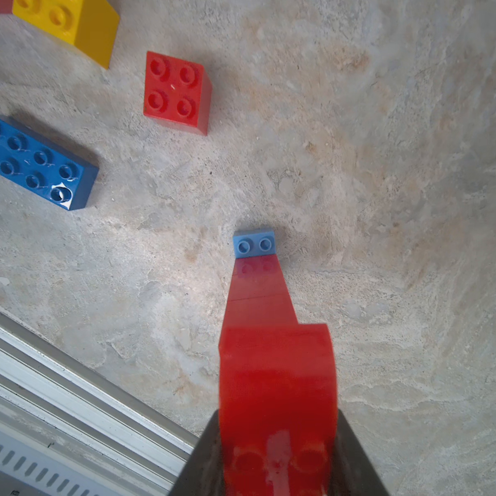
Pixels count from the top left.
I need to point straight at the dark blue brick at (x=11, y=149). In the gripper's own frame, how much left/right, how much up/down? Left by 17.2 centimetres, up by 6.9 centimetres.
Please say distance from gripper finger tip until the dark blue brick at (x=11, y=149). 22.4 centimetres.
